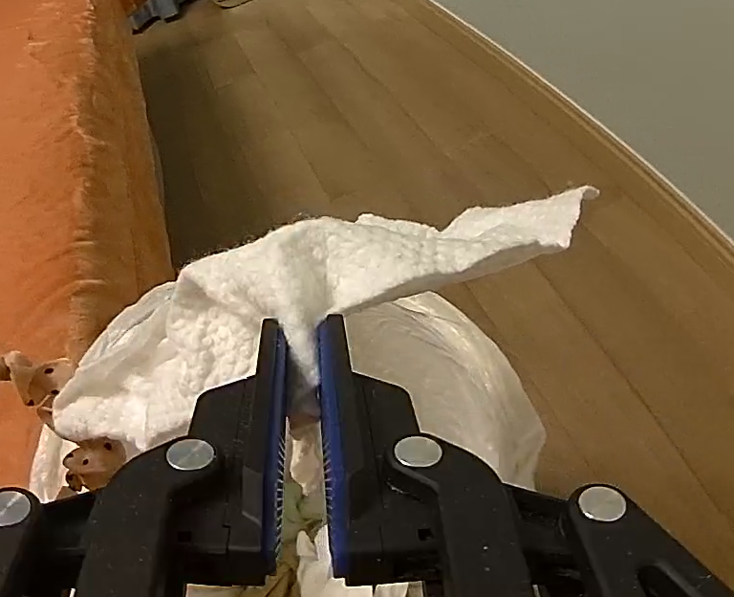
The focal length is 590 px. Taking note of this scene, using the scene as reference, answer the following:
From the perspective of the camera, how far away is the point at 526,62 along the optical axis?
1176 millimetres

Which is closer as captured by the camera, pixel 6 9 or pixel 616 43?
pixel 616 43

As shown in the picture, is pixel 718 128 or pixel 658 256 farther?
pixel 658 256

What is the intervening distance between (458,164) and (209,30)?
111.1 centimetres

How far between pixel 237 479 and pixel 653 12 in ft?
3.013

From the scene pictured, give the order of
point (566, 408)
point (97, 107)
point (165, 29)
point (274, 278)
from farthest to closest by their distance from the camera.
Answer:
point (165, 29) → point (566, 408) → point (97, 107) → point (274, 278)

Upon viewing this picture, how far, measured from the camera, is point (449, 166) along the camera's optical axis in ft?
3.756

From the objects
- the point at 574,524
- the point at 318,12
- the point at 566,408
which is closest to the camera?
the point at 574,524

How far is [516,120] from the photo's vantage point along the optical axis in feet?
3.875

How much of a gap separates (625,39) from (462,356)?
2.594 ft

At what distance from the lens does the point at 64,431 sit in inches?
6.25

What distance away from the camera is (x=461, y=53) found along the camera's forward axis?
53.96 inches

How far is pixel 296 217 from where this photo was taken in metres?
1.136

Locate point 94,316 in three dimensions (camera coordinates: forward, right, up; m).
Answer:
(0.443, -0.217, -0.020)

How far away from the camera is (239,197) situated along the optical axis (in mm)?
1206

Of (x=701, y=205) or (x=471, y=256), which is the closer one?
(x=471, y=256)

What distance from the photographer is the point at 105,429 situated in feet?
0.506

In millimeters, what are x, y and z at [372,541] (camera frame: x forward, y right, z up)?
(75, 1, -33)

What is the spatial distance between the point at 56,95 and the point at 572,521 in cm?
77.3

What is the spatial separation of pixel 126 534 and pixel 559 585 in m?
0.058

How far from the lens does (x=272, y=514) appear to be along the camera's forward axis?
0.260ft

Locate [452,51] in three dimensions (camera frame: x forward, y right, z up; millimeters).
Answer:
(1380, 224, 605)

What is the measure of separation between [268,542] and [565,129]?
1.178 m
